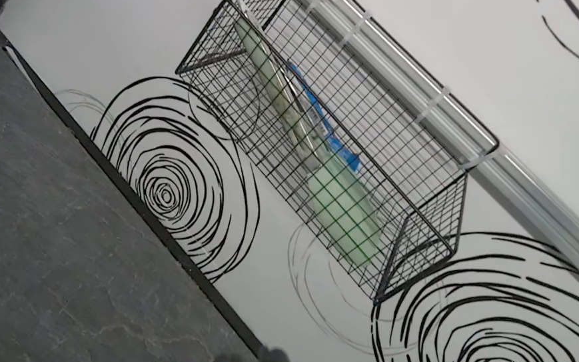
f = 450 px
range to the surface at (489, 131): 46 cm
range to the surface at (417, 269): 57 cm
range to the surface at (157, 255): 66 cm
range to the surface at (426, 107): 47 cm
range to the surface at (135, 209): 67 cm
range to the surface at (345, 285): 64 cm
